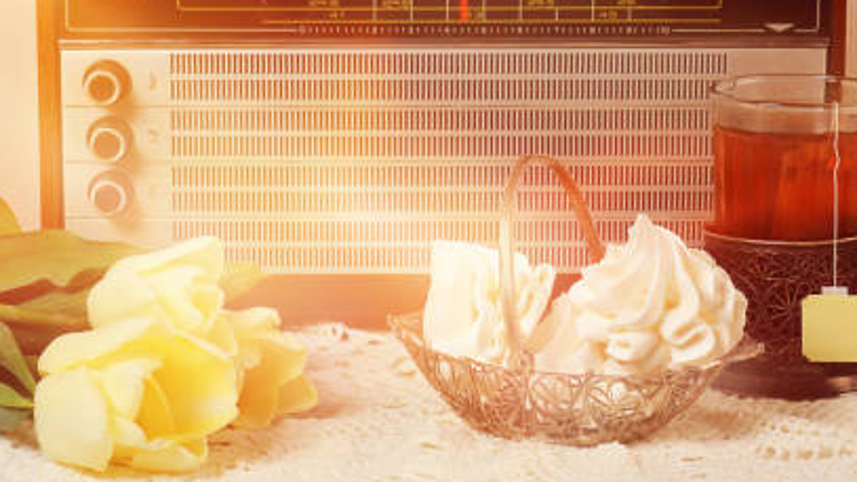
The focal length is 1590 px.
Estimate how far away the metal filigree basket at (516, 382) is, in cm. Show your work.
Opposite edges: (525, 155), (748, 360)
True size: about 15.5 cm
Apparent size = sqrt((748 - 525)^2 + (360 - 155)^2) = 303 px
Distance from the camera = focal length * true size / apparent size = 1590 * 15.5 / 303 = 81.3 cm
